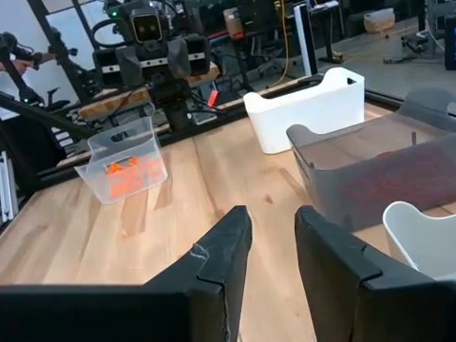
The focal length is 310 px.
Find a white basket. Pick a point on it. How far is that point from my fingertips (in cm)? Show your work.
Where the fingertips would meet: at (278, 221), depth ~ 10.9 cm
White basket: at (323, 107), depth ~ 48.7 cm
Forward = object depth - fingertip depth = 48.7 - 10.9 = 37.8 cm
Right of the fingertips ~ 10.8 cm
Down from the fingertips ~ -11.4 cm
Distance = sqrt(forward**2 + right**2 + down**2) = sqrt(37.8**2 + 10.8**2 + (-11.4)**2) = 40.9 cm
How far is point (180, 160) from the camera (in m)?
0.612
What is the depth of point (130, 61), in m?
0.471
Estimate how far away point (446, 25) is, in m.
2.914
